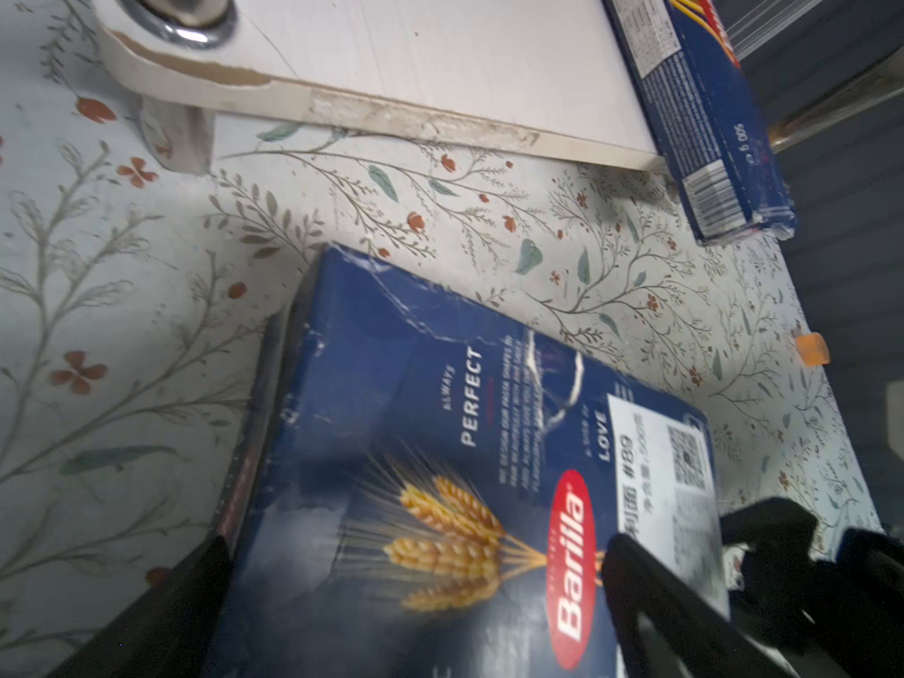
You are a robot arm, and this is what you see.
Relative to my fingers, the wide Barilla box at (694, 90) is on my right.
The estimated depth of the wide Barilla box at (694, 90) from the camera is 232 millimeters.
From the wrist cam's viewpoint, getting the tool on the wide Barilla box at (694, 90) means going up.
